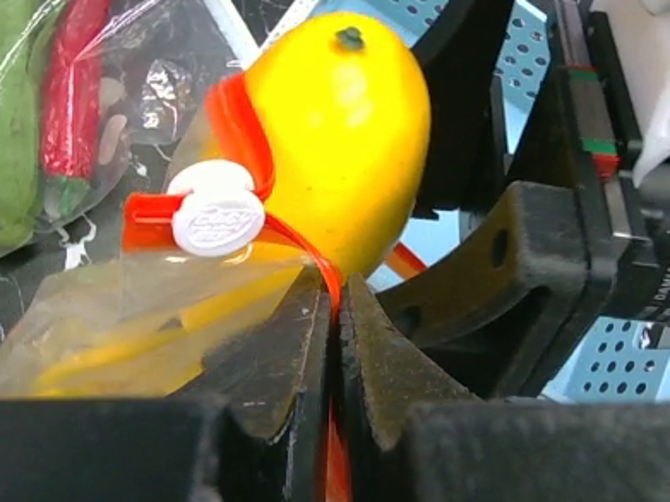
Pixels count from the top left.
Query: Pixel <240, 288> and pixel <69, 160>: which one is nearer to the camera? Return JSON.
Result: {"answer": "pixel <240, 288>"}
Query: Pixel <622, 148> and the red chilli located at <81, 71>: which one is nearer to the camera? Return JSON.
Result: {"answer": "pixel <622, 148>"}
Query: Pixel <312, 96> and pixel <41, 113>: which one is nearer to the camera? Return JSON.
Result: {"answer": "pixel <312, 96>"}
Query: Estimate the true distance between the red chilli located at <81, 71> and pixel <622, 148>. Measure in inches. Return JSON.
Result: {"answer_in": 12.3}
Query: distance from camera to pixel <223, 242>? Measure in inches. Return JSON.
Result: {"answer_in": 5.6}
